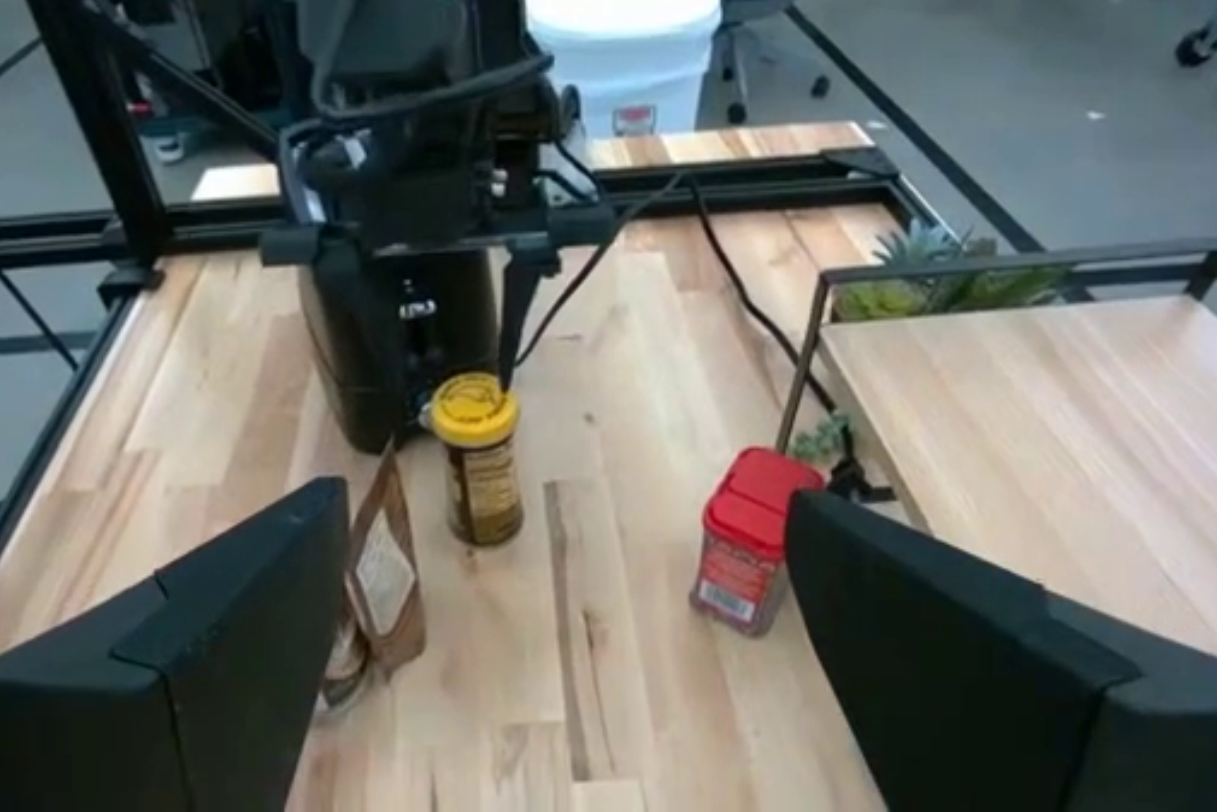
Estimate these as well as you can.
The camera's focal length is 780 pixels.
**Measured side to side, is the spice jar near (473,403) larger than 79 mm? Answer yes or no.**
no

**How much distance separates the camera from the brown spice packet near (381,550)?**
386 mm

